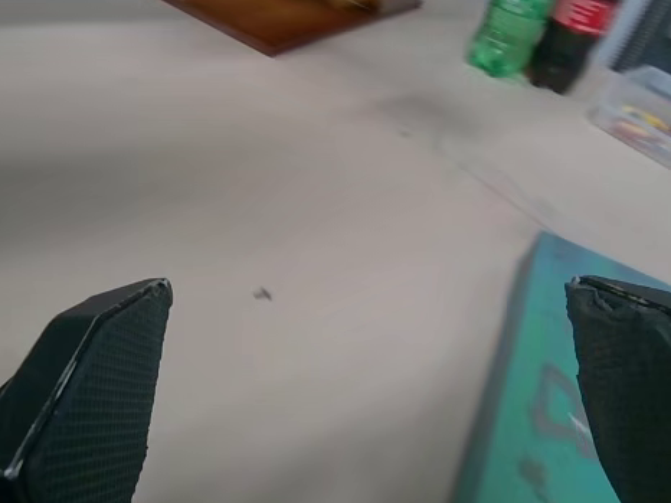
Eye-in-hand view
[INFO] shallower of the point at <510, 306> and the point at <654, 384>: the point at <654, 384>
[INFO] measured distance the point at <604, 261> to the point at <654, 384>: 0.25 m
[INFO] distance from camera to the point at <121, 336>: 0.08 m
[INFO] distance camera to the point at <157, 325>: 0.09 m
